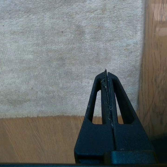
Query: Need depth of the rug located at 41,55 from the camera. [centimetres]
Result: ~44.6 cm.
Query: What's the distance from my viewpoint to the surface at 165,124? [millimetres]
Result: ~518 mm.
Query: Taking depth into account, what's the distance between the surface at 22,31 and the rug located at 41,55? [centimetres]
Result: ~8.1 cm.
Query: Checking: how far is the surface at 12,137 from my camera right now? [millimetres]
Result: ~601 mm.
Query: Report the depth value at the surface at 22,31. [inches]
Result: ~16.6 in.
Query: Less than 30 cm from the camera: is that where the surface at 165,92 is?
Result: Nope.
